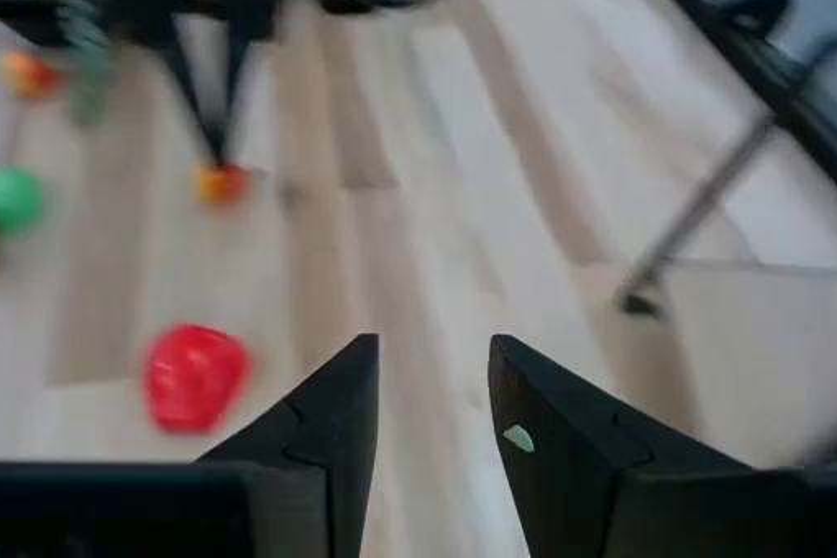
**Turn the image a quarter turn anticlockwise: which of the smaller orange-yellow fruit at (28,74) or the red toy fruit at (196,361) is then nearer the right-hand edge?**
the red toy fruit

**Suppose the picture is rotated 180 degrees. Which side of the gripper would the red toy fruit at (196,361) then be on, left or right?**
right

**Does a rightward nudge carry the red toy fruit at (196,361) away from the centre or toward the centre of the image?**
toward the centre

